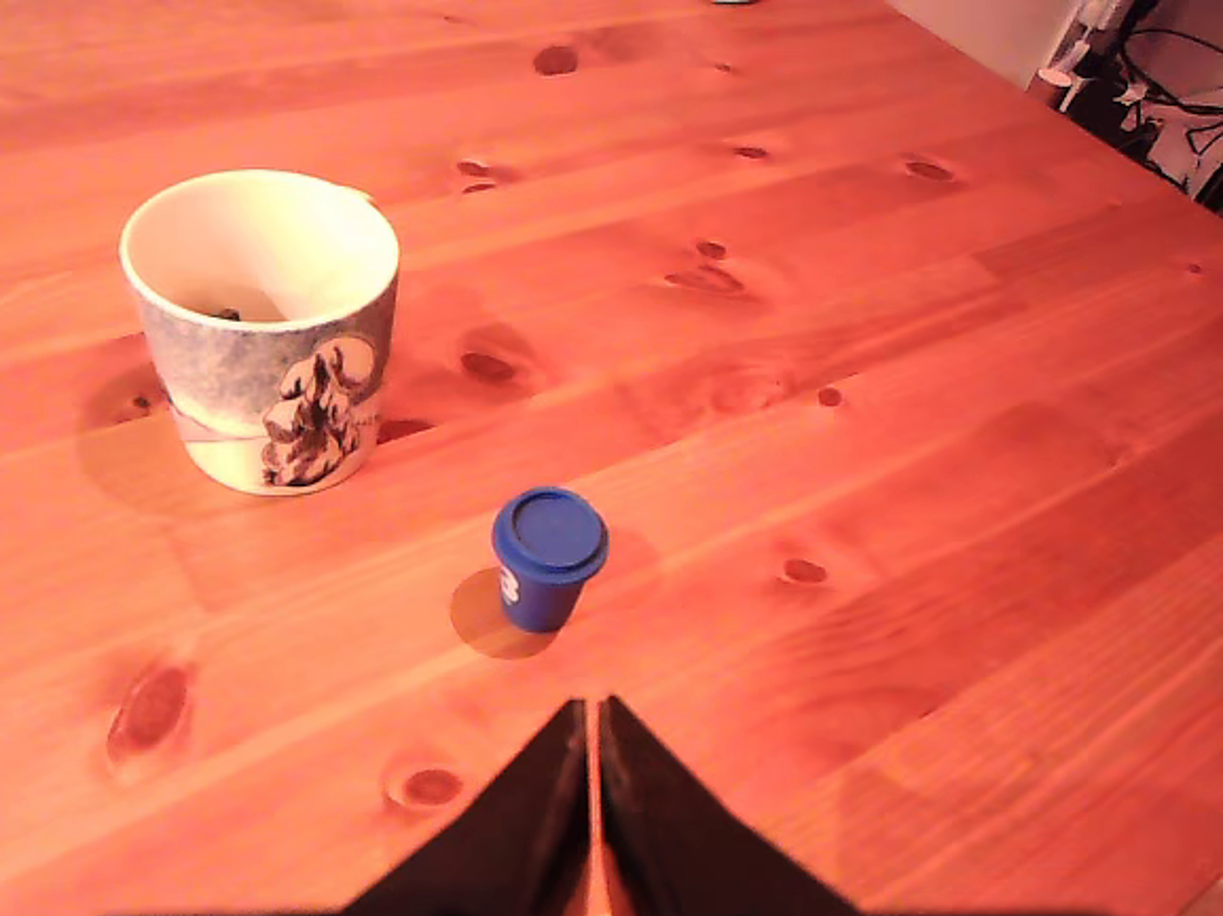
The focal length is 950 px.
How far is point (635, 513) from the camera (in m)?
0.358
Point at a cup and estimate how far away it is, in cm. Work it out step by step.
Position in the image: (261, 269)
Opposite edges: (259, 170), (259, 493)
Span in pixels = 493 - 170 = 323 px
Real span ~ 10.9 cm
Distance from the camera = focal length * real span / span in pixels = 950 * 10.9 / 323 = 32.1 cm
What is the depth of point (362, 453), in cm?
34.5
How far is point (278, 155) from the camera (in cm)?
47.5
